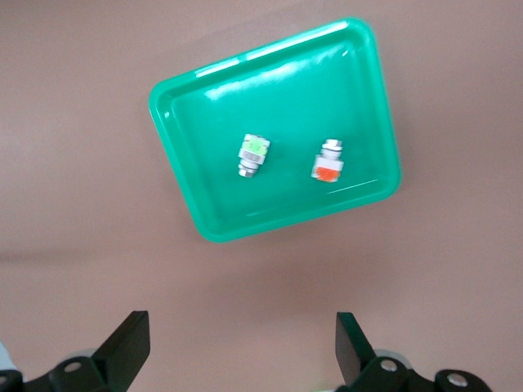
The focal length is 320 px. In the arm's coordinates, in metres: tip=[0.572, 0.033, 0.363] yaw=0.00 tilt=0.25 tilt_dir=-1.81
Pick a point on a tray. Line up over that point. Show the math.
Tray: at (203, 107)
Spot straight below the gripper: (271, 163)
Error right in the picture ≈ -0.103 m
Error up in the picture ≈ 0.089 m
Picture right, in the arm's axes = (cos(yaw), sin(yaw)) = (cos(0.00), sin(0.00)) = (1.000, 0.000)
Picture up, in the arm's axes = (-sin(yaw), cos(yaw)) = (0.000, 1.000)
Move = error right * picture right + error up * picture up = -0.103 * (1.000, 0.000) + 0.089 * (0.000, 1.000) = (-0.103, 0.089) m
Target = tip + move = (0.572, 0.033) + (-0.103, 0.089) = (0.469, 0.122) m
Distance to move = sqrt((-0.103)^2 + 0.089^2) = 0.136 m
Lined up to begin with (within 0.02 m)? 0.136 >= 0.02, so no
